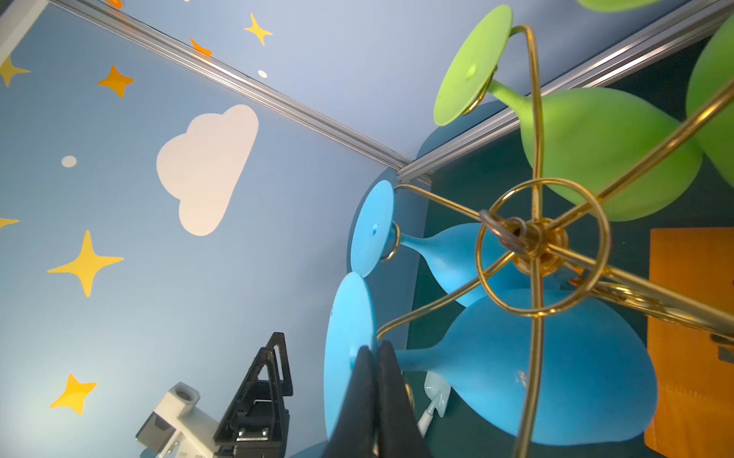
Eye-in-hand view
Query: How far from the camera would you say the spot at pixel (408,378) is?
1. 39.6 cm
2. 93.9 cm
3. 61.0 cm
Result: 3
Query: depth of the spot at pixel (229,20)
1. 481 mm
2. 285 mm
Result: 1
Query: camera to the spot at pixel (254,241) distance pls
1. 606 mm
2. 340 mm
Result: 1
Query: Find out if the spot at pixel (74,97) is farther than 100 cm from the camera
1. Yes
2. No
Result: 2
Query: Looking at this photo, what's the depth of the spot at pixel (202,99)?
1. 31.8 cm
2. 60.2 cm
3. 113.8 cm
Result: 2
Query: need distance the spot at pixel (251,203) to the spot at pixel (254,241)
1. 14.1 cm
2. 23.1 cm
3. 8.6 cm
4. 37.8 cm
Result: 3
